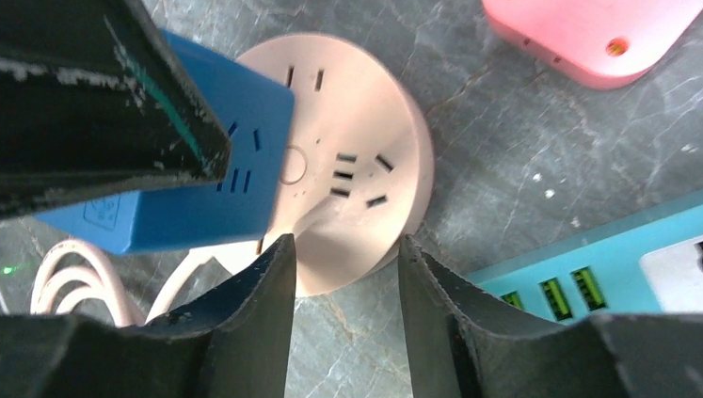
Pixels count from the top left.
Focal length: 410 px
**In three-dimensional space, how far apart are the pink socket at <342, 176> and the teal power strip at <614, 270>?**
Approx. 3.5 inches

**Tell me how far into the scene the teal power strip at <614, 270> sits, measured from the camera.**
Approx. 4.6 inches

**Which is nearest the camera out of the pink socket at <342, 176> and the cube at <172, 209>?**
The cube

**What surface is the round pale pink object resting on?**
A grey marbled surface.

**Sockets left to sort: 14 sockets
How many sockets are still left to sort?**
There are 14 sockets left to sort.

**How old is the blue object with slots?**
Can't tell from the photo.

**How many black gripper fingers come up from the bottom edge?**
There are two black gripper fingers.

